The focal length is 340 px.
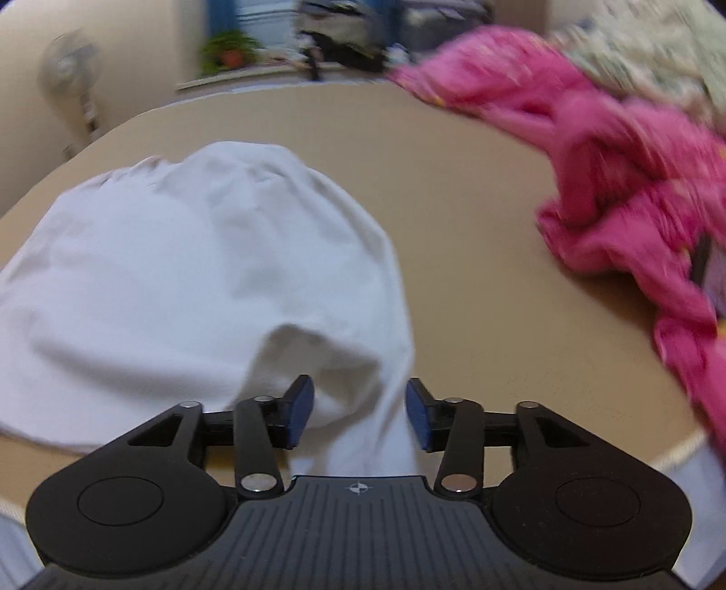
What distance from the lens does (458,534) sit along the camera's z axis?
42 millimetres

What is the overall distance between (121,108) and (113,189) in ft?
5.82

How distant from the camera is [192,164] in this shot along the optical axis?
1.322ft

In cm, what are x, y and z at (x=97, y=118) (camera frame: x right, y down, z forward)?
(-160.1, -113.9, 136.0)

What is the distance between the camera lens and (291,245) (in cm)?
28.7

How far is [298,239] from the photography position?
0.959 ft

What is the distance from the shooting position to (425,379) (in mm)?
221

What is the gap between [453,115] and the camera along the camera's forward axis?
2.684 ft

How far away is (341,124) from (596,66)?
68.8cm

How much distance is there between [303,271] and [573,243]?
279 mm

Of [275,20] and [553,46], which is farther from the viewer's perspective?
[275,20]

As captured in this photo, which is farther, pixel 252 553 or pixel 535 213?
pixel 535 213

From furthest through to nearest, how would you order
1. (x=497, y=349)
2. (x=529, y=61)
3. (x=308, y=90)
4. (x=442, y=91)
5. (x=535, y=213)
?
1. (x=308, y=90)
2. (x=442, y=91)
3. (x=529, y=61)
4. (x=535, y=213)
5. (x=497, y=349)

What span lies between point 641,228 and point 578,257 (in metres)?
0.08

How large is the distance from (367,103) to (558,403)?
3.102ft

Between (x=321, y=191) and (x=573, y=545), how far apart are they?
0.34 m

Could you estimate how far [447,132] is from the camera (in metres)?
0.67

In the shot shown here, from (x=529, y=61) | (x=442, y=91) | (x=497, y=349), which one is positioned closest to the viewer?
(x=497, y=349)

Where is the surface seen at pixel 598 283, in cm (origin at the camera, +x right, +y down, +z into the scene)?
(26.0, -2.4, 30.4)

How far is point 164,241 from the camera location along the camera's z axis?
12.29 inches

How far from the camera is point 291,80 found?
1583mm

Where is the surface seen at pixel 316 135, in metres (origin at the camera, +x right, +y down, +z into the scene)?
(-0.087, -0.337, 0.613)

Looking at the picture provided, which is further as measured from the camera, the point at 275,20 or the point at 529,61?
the point at 275,20
